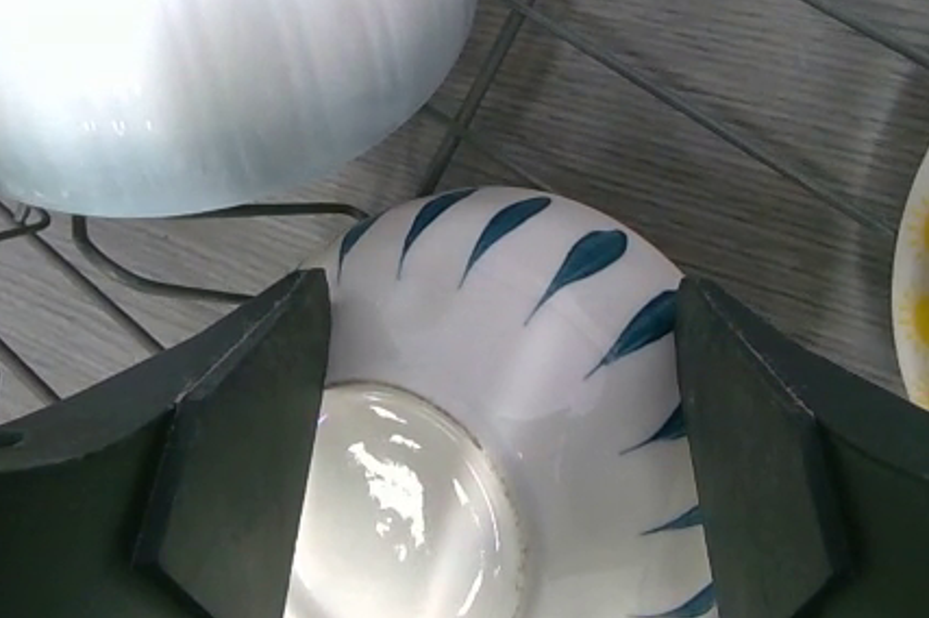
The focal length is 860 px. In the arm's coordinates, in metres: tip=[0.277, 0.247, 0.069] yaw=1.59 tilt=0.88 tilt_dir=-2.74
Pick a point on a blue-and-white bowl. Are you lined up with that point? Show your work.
Blue-and-white bowl: pixel (475, 486)
Where the gripper would land if it went straight down: (503, 302)
Gap right in the picture ≈ 0.008 m, after correcting for the viewing angle (in raw pixels, the point is left of the landing spot)
Gap up in the picture ≈ -0.022 m
Picture right, in the arm's axes = (cos(yaw), sin(yaw)) = (cos(1.59), sin(1.59)) = (-0.019, 1.000)
Picture up, in the arm's axes = (-sin(yaw), cos(yaw)) = (-1.000, -0.019)
Move = gap right * picture right + gap up * picture up = 0.008 * (-0.019, 1.000) + (-0.022) * (-1.000, -0.019) = (0.022, 0.008) m
New position = tip + move = (0.277, 0.247) + (0.022, 0.008) = (0.299, 0.255) m
Length of the move = sqrt(0.022^2 + 0.008^2) = 0.023 m
Lined up (within 0.02 m)? 0.023 >= 0.02, so no
